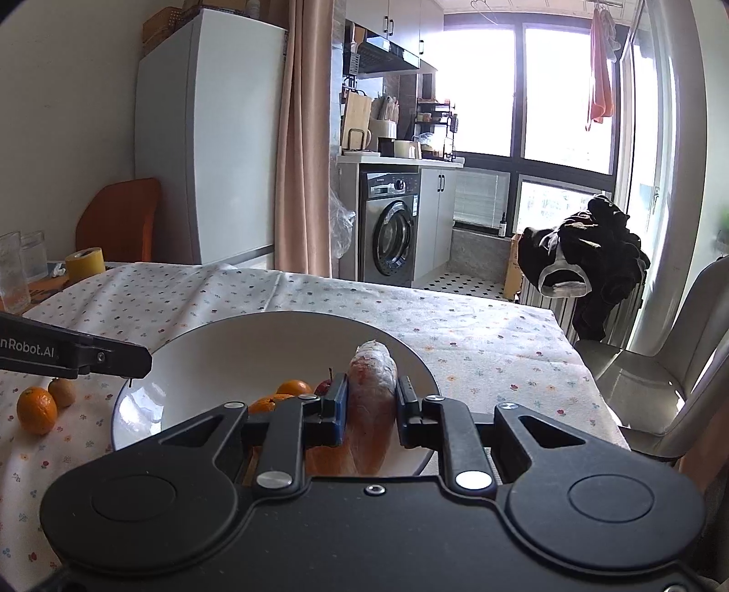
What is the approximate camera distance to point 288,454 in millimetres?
65

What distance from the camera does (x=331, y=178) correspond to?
137.1cm

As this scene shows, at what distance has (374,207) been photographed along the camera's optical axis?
66.73 inches

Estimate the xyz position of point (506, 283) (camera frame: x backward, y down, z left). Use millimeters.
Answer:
(-2297, -120, -941)

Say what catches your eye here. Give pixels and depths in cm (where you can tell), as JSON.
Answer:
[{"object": "brown fruit", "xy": [62, 393]}, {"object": "yellow tape roll", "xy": [84, 264], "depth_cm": 42.5}]

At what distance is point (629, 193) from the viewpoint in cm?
150.5

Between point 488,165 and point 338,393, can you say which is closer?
point 338,393

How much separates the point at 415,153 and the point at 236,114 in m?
1.276

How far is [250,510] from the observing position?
1.86 inches

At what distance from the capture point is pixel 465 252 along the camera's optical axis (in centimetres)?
270.5

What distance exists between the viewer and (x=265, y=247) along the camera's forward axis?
1.206m

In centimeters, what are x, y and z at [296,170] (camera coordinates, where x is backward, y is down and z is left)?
(-115.7, -47.6, 28.4)

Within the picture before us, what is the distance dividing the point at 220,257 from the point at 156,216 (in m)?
0.338

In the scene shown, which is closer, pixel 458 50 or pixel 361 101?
pixel 361 101

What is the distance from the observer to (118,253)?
0.926 m

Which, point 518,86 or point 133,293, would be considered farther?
point 518,86

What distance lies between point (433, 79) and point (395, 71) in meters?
0.592

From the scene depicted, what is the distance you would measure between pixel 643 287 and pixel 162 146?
65.89 inches
